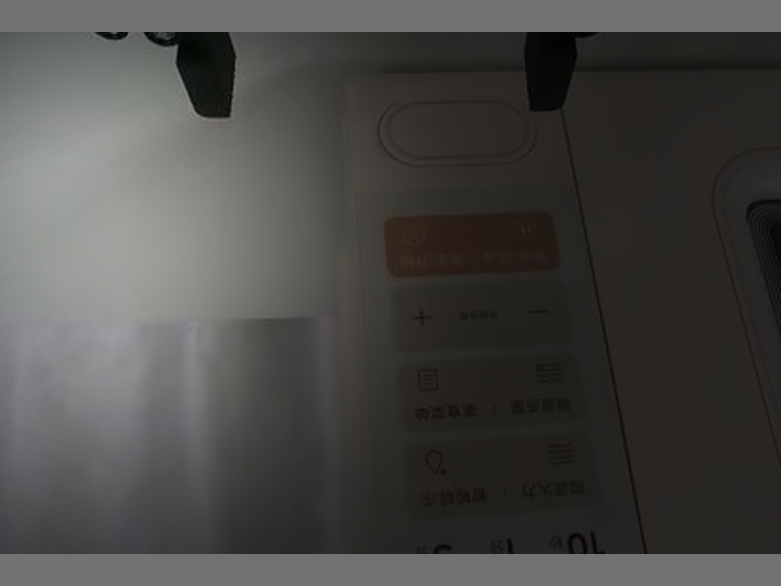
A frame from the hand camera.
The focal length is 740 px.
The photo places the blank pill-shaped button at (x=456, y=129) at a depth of 27.1 centimetres.
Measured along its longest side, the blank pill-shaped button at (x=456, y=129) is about 5.7 centimetres.
